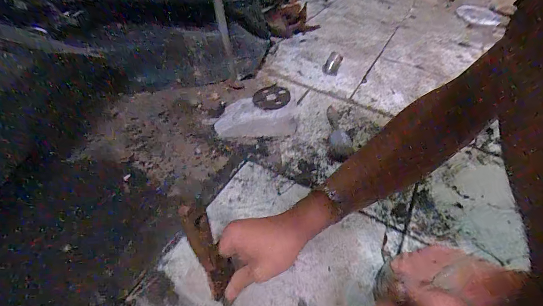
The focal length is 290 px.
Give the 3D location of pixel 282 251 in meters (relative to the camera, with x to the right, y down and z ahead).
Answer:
(0.014, 0.118, 0.352)

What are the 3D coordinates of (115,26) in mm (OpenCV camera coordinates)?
(-300, -244, 565)

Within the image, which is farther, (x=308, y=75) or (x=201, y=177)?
(x=308, y=75)

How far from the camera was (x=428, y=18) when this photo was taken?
50.36 inches

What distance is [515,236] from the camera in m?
0.492

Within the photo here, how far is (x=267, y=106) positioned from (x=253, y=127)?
54mm

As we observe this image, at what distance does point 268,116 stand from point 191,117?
0.170 metres

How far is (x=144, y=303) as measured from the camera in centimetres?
37.9

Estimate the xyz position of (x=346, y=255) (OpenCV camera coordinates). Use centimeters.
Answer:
(11.7, 15.8, 45.4)

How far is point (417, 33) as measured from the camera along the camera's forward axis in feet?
3.823

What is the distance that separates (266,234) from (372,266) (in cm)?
19.4

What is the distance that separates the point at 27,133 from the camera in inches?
18.09

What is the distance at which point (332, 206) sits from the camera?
14.48 inches

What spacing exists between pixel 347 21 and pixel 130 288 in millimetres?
1130

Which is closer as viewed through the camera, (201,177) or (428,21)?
(201,177)

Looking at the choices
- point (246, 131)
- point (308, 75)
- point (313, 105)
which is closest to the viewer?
point (246, 131)

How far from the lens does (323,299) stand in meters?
0.403

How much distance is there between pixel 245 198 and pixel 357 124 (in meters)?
0.335

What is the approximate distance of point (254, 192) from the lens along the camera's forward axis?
0.523 meters

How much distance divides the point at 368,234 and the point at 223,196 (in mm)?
251

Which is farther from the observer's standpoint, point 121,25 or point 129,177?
point 121,25

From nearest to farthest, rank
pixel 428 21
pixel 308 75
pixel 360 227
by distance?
1. pixel 360 227
2. pixel 308 75
3. pixel 428 21

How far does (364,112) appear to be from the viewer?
724 mm
